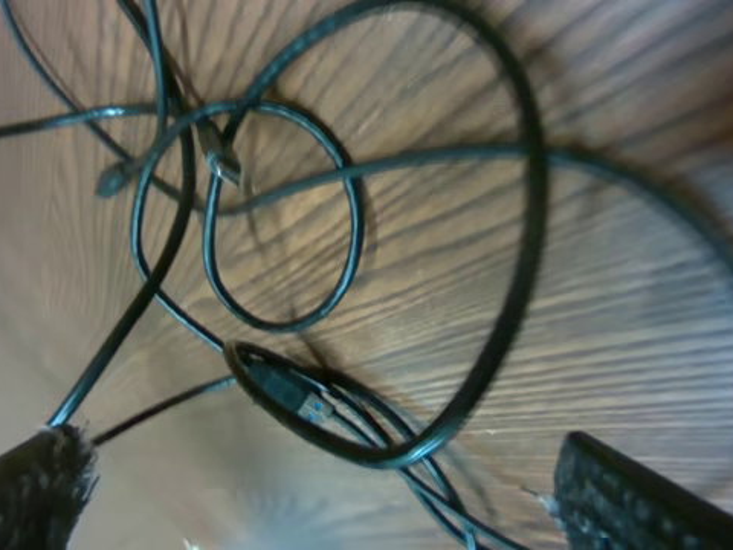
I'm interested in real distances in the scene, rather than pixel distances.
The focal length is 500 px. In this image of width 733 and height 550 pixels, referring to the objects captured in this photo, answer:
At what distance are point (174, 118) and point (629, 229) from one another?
165 mm

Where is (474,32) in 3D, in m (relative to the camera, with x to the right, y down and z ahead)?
(0.025, -0.057, 0.118)

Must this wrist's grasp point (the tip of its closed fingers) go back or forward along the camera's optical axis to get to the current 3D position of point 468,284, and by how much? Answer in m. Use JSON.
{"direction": "forward", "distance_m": 0.067}

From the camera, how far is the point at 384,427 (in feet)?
0.787

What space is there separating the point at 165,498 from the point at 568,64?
83.5cm

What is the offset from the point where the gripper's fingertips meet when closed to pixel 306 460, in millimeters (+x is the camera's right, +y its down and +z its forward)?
(-32, 87, 226)

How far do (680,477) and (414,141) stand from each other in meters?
0.128

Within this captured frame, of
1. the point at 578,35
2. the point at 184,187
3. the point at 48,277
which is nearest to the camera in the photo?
the point at 578,35

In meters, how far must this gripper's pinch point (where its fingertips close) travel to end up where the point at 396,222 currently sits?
0.088

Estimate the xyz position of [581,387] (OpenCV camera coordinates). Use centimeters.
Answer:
(6.6, 3.5, 15.8)

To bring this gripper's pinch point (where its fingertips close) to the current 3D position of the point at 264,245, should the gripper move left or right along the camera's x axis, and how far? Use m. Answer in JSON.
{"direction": "left", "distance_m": 0.037}

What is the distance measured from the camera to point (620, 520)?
0.078m

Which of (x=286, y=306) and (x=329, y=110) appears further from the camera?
(x=286, y=306)

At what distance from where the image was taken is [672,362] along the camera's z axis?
0.446ft

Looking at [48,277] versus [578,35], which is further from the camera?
[48,277]

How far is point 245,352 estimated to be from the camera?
0.889 ft

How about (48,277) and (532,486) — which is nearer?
(532,486)

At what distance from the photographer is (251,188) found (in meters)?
0.199

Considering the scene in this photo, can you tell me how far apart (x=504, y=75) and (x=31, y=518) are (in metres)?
0.127

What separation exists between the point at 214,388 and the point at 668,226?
12.05 inches

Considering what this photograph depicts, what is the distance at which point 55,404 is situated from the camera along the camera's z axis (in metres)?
0.816

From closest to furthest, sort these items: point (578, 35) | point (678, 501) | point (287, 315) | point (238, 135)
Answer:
1. point (678, 501)
2. point (578, 35)
3. point (238, 135)
4. point (287, 315)

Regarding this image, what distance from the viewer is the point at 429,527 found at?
0.885 ft

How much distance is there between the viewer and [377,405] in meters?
0.230

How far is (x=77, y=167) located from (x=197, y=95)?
14.7cm

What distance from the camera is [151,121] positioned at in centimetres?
21.3

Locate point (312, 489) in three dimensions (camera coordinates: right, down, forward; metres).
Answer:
(-0.038, 0.149, 0.341)
